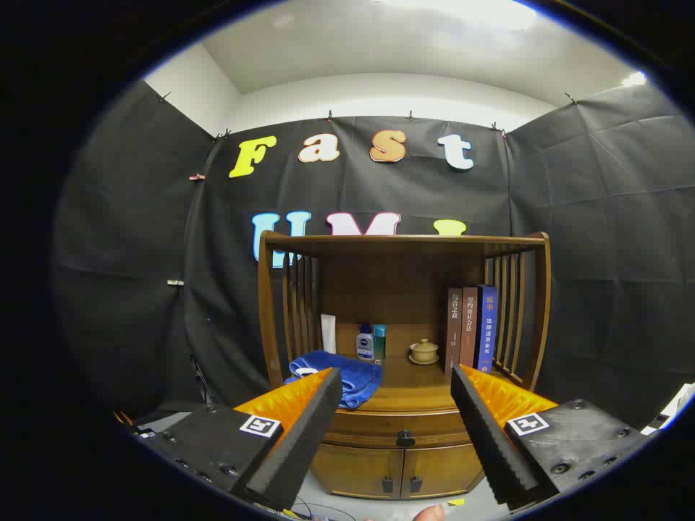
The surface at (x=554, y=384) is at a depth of 0.576 metres.
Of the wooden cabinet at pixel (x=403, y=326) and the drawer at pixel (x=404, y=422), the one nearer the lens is the drawer.
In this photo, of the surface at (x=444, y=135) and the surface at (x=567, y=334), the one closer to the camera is the surface at (x=567, y=334).
